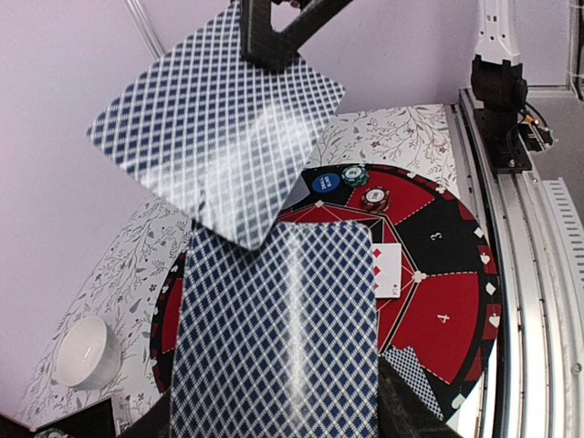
how far is the spot at pixel (538, 265) from the spot at pixel (120, 266) in real life
Measure in centimetres. 69.6 centimetres.
how far is the spot at pixel (275, 143) from the spot at pixel (148, 407) in real life
Measure in centimetres. 39.4 centimetres.
how far is the spot at pixel (259, 176) from the spot at pixel (244, 103) in real life
Measure in centimetres. 2.7 centimetres.
What's nearer the camera in this picture, the spot at pixel (505, 82) or the spot at pixel (275, 143)? The spot at pixel (275, 143).
the depth at the spot at pixel (148, 407) in centimetres? 32.2 centimetres.
Distance from camera: which is greater, the spot at pixel (244, 103) or the spot at pixel (120, 266)? The spot at pixel (120, 266).
What's the camera's distance to the spot at pixel (538, 265) in centimetres? 28.0 centimetres.
